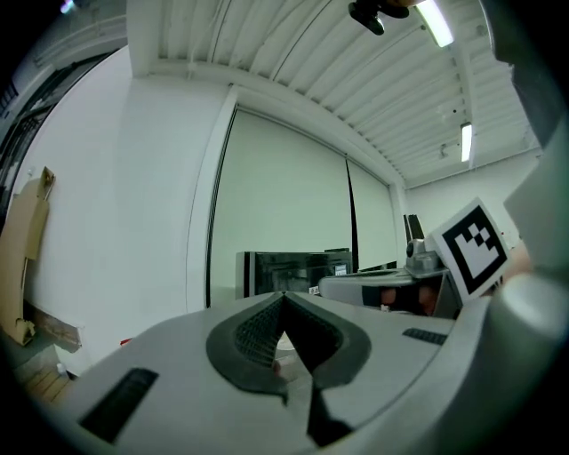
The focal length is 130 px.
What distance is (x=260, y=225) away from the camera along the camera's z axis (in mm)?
1136

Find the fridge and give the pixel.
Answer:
(294, 267)

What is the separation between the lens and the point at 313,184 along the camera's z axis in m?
1.559

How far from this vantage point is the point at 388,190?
9.981 ft

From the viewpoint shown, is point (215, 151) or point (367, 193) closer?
point (215, 151)

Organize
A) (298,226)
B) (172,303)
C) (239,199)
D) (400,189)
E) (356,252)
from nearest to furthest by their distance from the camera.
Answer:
(172,303), (239,199), (298,226), (356,252), (400,189)

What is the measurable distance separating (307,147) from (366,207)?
1.465 meters

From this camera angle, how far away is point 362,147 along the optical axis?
80.02 inches

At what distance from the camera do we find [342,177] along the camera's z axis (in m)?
1.937

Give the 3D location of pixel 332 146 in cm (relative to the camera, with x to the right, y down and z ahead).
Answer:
(77.7, -129.1, 191.3)

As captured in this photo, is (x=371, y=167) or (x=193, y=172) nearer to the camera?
(x=193, y=172)

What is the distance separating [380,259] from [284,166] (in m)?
2.323

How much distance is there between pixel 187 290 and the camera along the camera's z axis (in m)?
0.626

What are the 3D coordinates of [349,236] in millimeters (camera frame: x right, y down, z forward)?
(922, 154, 1790)

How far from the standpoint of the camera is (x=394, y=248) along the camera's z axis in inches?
104.47

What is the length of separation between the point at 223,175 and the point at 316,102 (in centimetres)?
169.5

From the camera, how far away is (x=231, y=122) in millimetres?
1122

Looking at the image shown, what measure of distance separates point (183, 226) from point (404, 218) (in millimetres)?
4193
